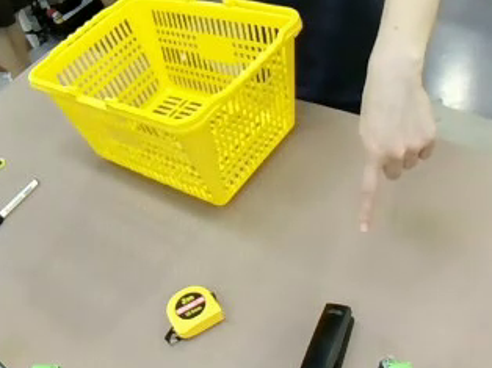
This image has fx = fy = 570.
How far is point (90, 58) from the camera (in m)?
0.89
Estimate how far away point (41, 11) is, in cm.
318.5
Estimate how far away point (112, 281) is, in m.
0.76
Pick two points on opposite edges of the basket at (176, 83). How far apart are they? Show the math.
Actual size ≈ 27.6 cm
Edge pixels: (132, 170), (202, 2)
Size in the image = √((202 - 132)² + (170 - 2)²) = 182 px
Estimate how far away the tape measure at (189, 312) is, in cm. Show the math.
Actual size ≈ 5.9 cm
Edge pixels: (170, 322), (215, 299)
Size in the image = √((215 - 170)² + (322 - 299)²) = 51 px
Depth = focal length · actual size / size in the image = 570 · 5.9 / 51 = 65.9 cm
